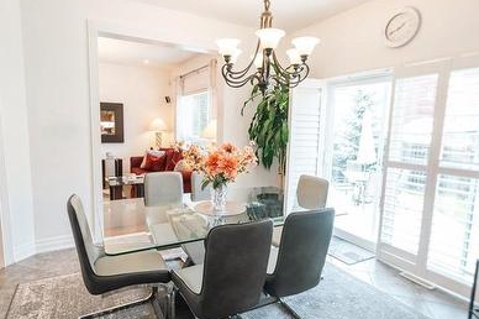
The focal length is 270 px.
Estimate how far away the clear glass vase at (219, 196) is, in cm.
227.9
